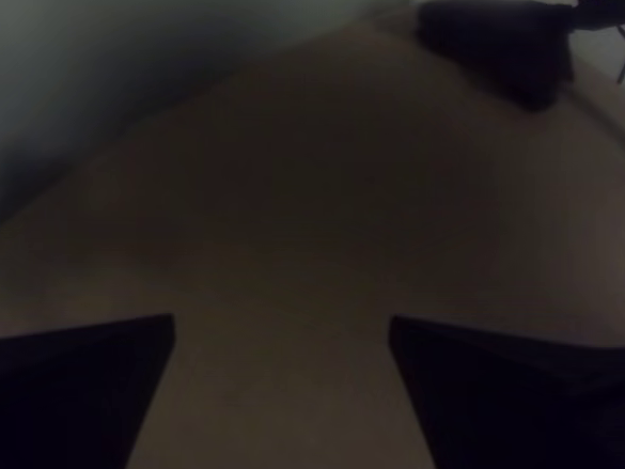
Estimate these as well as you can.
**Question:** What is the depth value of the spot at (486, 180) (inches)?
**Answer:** ~12.9 inches.

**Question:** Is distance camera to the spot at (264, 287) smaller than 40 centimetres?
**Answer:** Yes.

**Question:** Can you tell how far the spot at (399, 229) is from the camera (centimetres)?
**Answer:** ~29.9 centimetres.

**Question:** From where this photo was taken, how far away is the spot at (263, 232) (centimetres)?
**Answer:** ~29.9 centimetres.

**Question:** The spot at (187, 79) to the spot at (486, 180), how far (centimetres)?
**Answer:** ~44.3 centimetres.

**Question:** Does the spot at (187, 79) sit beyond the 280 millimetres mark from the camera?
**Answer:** Yes.

